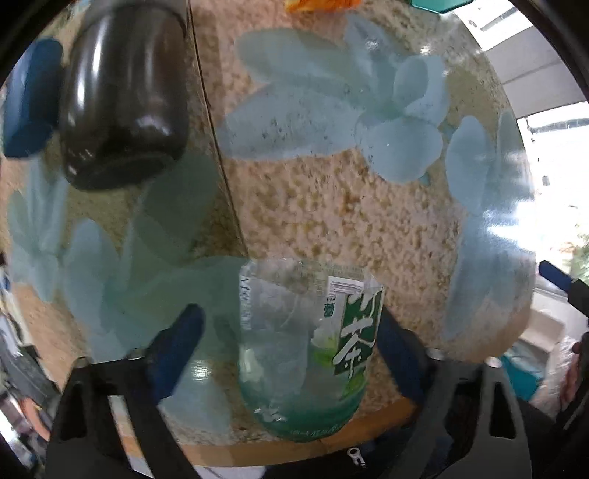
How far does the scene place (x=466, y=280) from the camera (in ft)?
0.46

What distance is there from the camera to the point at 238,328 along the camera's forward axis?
0.417 feet

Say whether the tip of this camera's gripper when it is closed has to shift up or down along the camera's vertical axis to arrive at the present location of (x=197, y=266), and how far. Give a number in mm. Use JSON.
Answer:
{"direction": "up", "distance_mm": 23}

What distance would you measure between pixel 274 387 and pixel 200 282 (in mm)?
72

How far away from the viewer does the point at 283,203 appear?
0.12 meters

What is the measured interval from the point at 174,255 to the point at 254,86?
0.11 meters

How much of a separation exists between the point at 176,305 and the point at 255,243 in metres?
0.06

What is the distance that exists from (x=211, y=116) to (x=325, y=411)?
15.9 centimetres

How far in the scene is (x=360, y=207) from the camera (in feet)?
0.41

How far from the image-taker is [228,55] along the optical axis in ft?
0.34

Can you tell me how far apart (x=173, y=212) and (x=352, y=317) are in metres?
0.11

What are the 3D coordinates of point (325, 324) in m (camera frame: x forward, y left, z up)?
(0.077, -0.013, -0.028)

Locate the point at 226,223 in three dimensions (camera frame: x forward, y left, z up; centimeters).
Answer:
(11.9, 3.4, 1.2)

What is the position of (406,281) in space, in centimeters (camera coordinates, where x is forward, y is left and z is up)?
(13.2, -7.6, -2.4)

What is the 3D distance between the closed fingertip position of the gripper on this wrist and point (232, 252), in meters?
0.04

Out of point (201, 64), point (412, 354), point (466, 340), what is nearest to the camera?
point (412, 354)

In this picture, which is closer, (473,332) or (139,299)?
(139,299)

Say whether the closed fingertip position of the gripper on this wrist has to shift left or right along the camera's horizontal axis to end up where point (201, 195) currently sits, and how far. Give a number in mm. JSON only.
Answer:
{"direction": "left", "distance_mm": 48}

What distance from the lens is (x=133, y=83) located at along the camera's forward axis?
5.3cm

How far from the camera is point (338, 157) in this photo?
119 mm

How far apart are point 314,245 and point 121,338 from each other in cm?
15.3

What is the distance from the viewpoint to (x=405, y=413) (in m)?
0.15

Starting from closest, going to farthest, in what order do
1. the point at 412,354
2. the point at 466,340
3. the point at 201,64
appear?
the point at 412,354, the point at 201,64, the point at 466,340

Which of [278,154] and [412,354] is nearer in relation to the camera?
[412,354]

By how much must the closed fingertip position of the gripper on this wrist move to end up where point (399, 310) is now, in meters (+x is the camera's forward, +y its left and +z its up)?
(0.004, -0.074, -0.009)

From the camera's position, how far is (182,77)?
0.247 feet

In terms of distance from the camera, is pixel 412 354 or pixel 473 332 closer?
pixel 412 354
